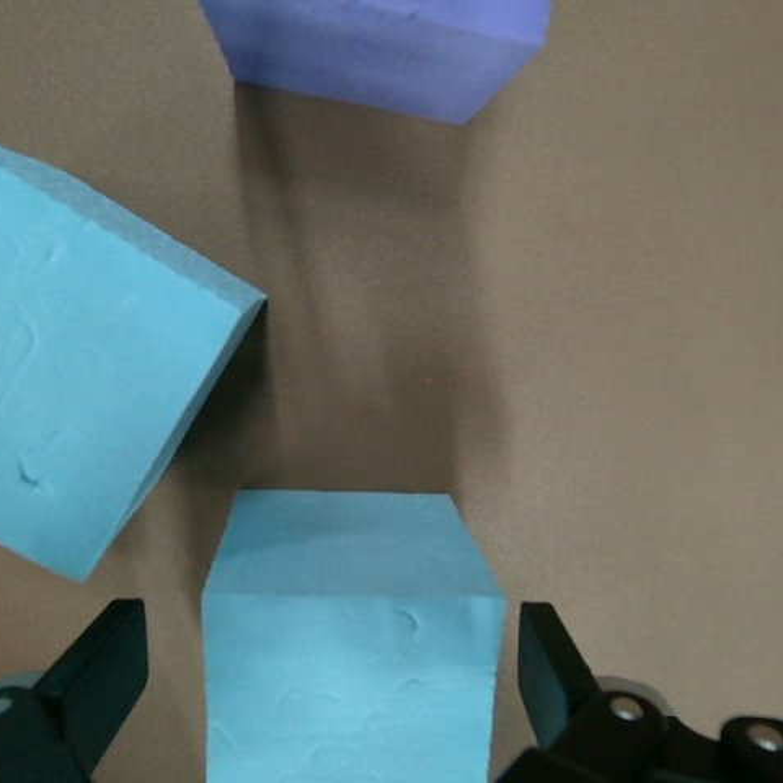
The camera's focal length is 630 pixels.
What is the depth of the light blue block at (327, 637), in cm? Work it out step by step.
Physical size ≈ 5.9 cm
Edge pixels: (204, 637), (499, 637)
Size in the image = 499 - 204 = 295 px
Distance from the camera = focal length * physical size / size in the image = 630 * 5.9 / 295 = 12.6 cm
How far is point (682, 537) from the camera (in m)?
0.195
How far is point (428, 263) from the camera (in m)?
0.171
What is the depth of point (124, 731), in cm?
19.1
